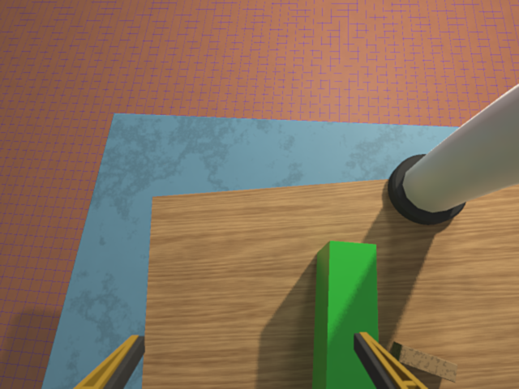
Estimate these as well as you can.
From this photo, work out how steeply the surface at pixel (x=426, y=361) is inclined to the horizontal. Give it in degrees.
about 0°
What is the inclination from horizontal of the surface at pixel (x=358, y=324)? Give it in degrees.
about 0°
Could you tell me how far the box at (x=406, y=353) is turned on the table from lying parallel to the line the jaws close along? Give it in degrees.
about 19°
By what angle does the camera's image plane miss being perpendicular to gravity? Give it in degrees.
about 18°
